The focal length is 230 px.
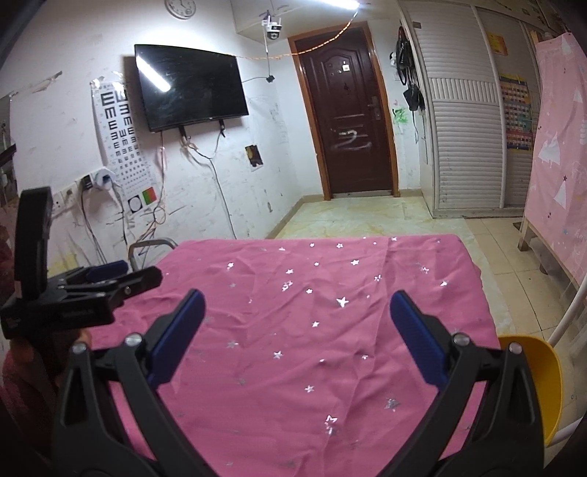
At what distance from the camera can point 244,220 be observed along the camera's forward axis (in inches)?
67.68

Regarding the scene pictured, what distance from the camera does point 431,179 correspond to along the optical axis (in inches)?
66.48

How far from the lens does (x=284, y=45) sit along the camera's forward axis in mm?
1897

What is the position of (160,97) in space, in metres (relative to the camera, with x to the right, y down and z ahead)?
(-0.714, -0.699, 0.860)

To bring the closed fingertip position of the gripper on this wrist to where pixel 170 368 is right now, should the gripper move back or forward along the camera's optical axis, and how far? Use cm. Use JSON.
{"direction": "back", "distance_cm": 6.3}

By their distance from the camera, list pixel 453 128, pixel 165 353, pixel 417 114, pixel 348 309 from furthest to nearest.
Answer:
pixel 417 114
pixel 453 128
pixel 348 309
pixel 165 353

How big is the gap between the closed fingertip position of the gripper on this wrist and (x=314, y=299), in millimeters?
139

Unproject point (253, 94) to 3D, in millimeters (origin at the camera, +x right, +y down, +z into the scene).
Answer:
(-407, -1283, 1795)

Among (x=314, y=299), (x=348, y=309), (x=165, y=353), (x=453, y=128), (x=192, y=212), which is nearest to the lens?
(x=165, y=353)

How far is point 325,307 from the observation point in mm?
244

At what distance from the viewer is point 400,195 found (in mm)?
2366

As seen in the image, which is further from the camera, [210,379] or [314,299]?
[314,299]

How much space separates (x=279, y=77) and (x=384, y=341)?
2.709m

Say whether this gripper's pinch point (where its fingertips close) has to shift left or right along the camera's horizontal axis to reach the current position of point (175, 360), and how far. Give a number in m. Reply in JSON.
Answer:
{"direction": "left", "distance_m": 0.051}

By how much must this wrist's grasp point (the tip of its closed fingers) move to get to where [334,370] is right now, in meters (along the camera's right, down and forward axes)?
(0.031, 0.085, 0.041)

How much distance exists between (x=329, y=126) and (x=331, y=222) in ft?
3.603

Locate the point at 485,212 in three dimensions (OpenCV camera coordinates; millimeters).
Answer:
(1708, -176, 1523)

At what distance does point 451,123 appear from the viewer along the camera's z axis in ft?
4.374

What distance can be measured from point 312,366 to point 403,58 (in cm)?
200.4

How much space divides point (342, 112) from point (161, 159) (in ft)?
6.352

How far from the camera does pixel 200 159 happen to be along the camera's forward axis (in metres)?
1.279

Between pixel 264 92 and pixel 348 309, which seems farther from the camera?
pixel 264 92

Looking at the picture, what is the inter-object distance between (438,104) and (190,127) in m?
1.799

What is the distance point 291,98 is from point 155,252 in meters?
2.138

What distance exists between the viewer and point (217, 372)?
7.30 inches

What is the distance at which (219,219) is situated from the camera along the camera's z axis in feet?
4.785

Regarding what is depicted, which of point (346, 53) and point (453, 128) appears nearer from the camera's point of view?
point (453, 128)
